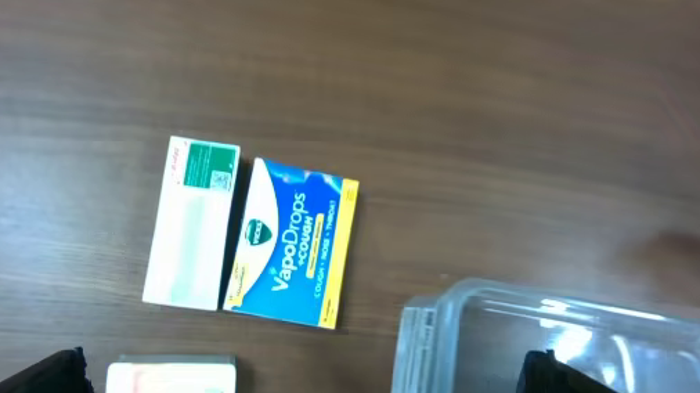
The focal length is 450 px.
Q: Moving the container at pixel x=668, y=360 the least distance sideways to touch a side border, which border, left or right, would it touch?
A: right
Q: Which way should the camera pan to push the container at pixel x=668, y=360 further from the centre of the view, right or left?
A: left
